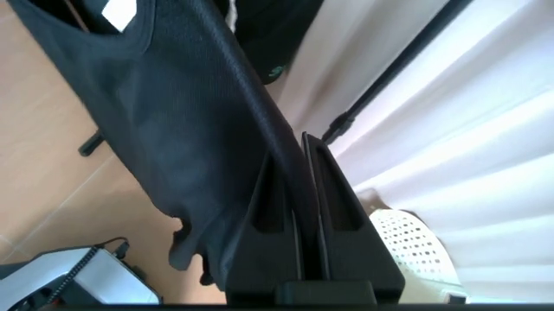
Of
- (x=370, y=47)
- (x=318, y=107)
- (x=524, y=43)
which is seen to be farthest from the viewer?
(x=318, y=107)

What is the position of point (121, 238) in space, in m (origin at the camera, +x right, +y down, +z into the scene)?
(-0.556, 0.296, 1.004)

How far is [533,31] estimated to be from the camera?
0.440 metres

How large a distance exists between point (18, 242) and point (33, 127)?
419 millimetres

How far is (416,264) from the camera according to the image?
122.7 cm

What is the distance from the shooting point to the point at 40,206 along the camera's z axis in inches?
37.46

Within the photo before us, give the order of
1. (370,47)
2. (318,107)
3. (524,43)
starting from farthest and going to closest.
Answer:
(318,107) → (370,47) → (524,43)

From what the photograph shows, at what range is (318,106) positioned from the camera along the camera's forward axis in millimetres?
886

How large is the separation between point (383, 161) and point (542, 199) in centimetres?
39.1

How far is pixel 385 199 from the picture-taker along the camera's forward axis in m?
1.069

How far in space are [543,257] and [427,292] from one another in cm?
40.7

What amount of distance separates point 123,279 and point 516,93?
1.034 m

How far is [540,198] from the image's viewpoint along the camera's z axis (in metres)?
0.678

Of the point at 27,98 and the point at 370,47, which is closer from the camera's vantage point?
the point at 370,47

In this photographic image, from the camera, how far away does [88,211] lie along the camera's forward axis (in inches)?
39.30

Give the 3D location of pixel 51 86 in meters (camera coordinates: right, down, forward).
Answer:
(-0.901, -0.283, 1.109)

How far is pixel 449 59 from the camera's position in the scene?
55.0cm

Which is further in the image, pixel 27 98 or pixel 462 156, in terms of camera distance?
pixel 27 98

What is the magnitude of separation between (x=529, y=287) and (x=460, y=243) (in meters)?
0.262

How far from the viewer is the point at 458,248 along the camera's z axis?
104.6cm

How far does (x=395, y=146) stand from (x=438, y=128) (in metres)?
0.150

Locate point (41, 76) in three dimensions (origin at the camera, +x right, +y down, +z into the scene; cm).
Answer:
(-94.3, -32.6, 111.2)
